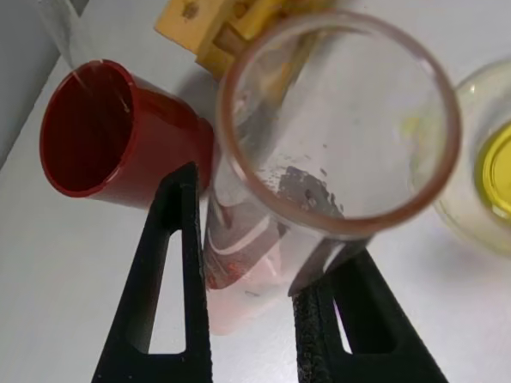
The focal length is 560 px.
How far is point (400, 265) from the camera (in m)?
0.29
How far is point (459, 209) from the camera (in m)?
0.28
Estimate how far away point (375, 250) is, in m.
0.30
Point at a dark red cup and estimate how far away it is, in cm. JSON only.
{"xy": [117, 118], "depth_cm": 37.4}
